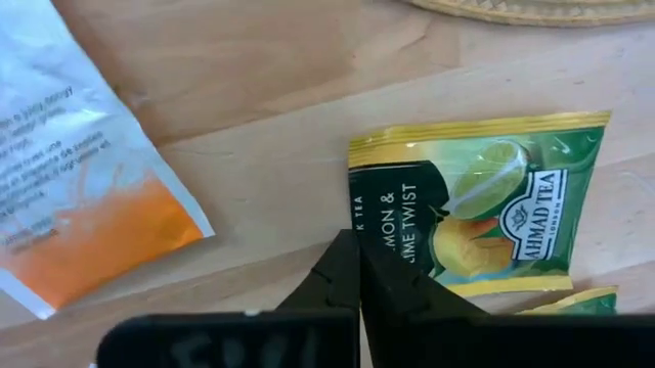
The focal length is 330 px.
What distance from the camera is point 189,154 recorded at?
0.090 m

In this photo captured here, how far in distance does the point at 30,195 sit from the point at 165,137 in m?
0.038

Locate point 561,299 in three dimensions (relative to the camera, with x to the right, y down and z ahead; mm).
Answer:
(86, 42, 122)

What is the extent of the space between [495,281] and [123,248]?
0.119m

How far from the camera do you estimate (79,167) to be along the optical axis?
84 millimetres

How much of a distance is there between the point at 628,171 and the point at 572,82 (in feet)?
0.129

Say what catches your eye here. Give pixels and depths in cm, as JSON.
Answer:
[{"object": "pale wooden worktop", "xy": [265, 61], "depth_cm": 8.4}, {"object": "green-and-yellow sachet", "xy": [481, 204], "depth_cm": 10.3}, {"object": "white-and-orange sachet", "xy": [71, 194], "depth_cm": 8.6}]

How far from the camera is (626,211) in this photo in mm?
113

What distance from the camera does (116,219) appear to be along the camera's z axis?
0.090 metres

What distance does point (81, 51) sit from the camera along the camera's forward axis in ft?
0.257

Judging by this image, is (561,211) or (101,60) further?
(561,211)

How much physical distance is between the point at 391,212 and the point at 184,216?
6.0cm

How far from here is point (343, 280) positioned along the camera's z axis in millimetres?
71

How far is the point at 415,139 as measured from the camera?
0.312 feet

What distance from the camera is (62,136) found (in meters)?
0.081

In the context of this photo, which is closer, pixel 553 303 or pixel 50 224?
pixel 50 224

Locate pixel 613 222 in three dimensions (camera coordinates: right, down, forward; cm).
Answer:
(9.8, 1.2, 11.4)
